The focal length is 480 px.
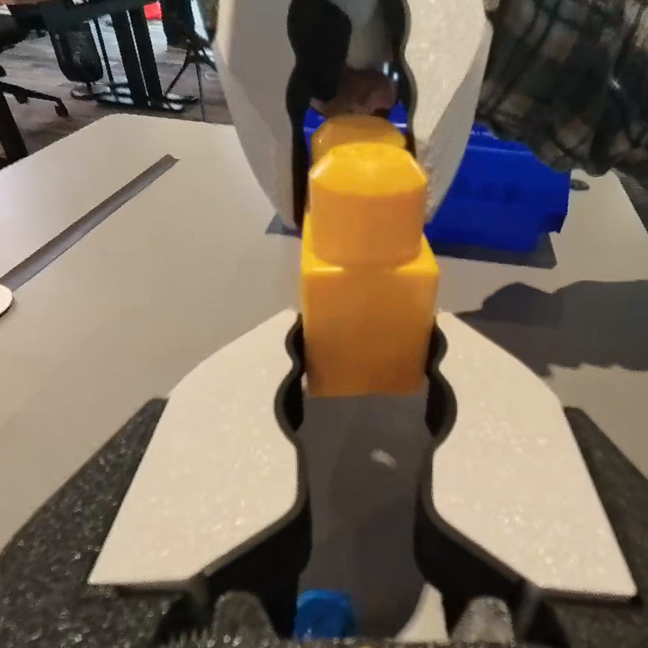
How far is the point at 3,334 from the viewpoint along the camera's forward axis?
0.389 meters

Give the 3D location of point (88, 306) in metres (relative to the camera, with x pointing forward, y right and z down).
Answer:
(0.414, -0.189, -0.011)

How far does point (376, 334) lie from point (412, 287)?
15 mm

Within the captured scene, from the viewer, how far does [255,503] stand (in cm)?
7.2

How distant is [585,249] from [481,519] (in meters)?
0.498

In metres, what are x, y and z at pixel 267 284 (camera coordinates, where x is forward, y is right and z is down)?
(0.438, -0.047, -0.032)

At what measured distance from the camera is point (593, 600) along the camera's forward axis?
56 mm

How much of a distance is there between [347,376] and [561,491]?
2.41 inches

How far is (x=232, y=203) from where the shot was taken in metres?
0.563

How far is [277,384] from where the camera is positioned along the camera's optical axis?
0.098 metres

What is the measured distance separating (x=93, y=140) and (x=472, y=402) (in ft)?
2.468

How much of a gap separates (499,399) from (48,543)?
0.255 ft

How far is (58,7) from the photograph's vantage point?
211.6cm

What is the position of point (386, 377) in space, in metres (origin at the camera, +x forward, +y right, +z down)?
(0.122, 0.017, 0.015)

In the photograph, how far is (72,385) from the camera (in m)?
0.346

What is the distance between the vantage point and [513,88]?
26.6cm

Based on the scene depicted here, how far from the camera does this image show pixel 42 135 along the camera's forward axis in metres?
2.848

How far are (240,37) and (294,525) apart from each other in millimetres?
133
